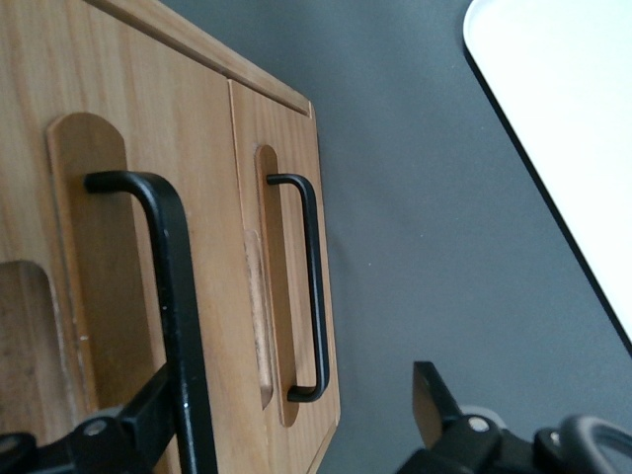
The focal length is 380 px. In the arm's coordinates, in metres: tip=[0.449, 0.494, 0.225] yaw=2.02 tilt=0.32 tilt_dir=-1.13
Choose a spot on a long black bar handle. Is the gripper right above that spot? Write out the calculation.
Long black bar handle: at (299, 394)
Where the gripper would land: (387, 259)
Gap right in the picture ≈ -0.045 m
Gap up in the picture ≈ -0.080 m
Picture right, in the arm's axes = (cos(yaw), sin(yaw)) = (cos(2.02), sin(2.02)) = (-0.434, 0.901)
Picture up, in the arm's axes = (-sin(yaw), cos(yaw)) = (-0.901, -0.434)
Move = gap right * picture right + gap up * picture up = -0.045 * (-0.434, 0.901) + (-0.080) * (-0.901, -0.434) = (0.092, -0.006) m
Goal = tip + move = (0.449, 0.494) + (0.092, -0.006) = (0.541, 0.488) m
Distance to move = sqrt(0.092^2 + (-0.006)^2) = 0.092 m
Lined up (within 0.02 m)? 0.092 >= 0.02, so no
